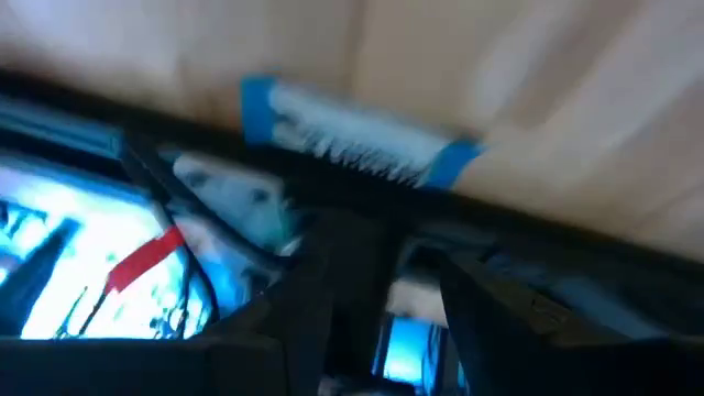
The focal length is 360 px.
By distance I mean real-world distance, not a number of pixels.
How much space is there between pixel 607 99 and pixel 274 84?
111 mm

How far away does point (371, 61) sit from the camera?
117 millimetres

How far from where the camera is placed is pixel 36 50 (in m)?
0.148

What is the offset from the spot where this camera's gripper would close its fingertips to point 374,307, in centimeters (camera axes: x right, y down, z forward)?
(-0.2, 2.5, 3.8)

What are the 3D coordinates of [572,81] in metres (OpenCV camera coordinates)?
(0.066, -0.036, 0.106)

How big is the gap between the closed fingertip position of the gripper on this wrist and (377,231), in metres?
0.044

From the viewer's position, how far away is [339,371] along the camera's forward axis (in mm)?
139

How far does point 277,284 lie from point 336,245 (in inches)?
2.52

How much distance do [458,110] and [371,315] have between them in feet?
0.282

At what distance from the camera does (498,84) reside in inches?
4.44

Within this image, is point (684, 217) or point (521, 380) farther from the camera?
point (684, 217)

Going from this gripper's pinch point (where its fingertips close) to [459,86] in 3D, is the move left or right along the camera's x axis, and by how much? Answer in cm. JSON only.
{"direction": "right", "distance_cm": 2.4}

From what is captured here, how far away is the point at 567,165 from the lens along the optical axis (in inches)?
5.27

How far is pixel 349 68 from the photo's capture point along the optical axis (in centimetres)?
12.1

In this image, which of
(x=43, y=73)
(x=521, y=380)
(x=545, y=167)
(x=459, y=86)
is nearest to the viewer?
(x=521, y=380)

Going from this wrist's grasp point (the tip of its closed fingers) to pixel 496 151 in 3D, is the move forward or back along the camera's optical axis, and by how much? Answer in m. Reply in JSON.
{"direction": "forward", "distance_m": 0.026}

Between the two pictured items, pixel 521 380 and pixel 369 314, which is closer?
pixel 521 380

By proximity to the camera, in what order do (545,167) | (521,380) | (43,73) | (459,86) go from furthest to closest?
(43,73), (545,167), (459,86), (521,380)

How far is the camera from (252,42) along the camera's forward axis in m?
0.121

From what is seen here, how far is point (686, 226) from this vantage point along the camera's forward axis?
0.145 m

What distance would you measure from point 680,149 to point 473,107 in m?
0.069

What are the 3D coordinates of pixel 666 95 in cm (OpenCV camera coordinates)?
(9.1, -3.1, 10.3)

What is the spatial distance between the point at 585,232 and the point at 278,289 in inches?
5.75

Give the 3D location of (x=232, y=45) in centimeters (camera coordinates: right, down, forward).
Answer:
(-4.3, -5.5, 12.4)

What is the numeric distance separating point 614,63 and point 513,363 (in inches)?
3.48

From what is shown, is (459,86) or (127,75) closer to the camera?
(459,86)

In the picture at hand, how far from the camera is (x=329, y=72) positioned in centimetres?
12.4
